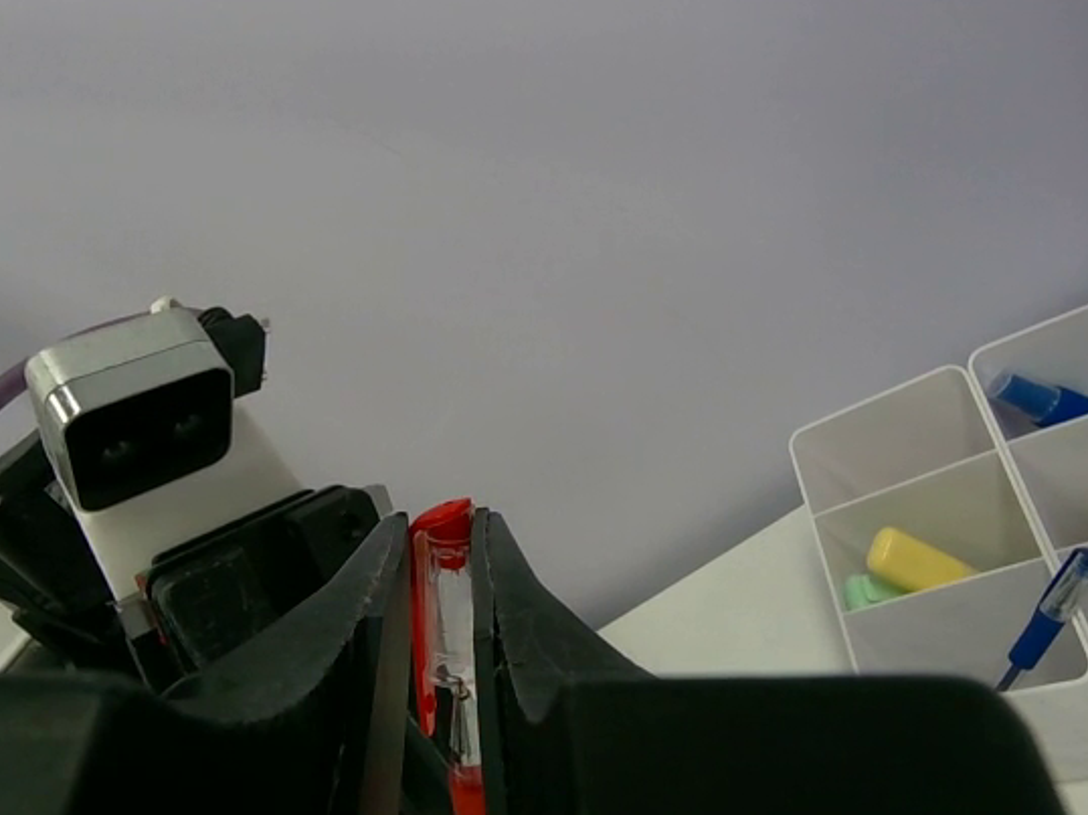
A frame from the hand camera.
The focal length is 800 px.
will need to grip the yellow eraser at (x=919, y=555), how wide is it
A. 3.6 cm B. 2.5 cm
B
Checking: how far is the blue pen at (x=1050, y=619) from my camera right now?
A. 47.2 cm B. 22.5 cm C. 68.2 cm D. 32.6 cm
D
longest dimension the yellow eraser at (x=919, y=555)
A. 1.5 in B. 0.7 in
A
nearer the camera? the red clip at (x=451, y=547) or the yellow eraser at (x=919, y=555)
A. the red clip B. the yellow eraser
A
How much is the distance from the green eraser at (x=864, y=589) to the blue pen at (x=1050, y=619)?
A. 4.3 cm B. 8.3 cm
B
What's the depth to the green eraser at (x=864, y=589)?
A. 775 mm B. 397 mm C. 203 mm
B
